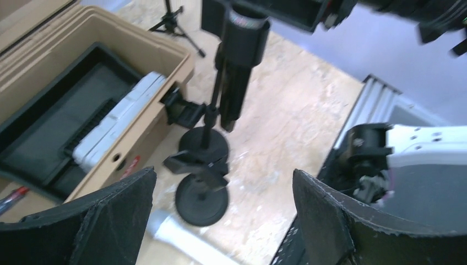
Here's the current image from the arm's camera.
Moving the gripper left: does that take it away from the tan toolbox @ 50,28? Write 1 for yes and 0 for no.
0
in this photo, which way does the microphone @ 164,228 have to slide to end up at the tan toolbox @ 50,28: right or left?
left
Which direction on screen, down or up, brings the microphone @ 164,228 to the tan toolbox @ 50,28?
up
